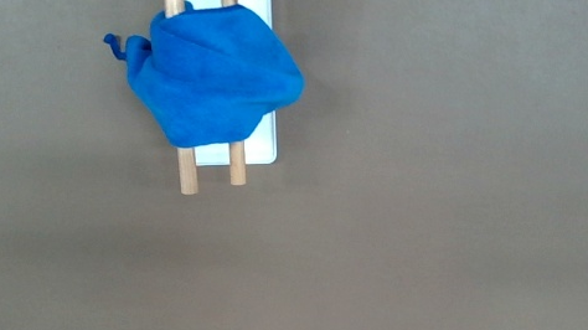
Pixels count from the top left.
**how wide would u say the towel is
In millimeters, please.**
approximately 131 mm

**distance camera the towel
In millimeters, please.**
approximately 388 mm

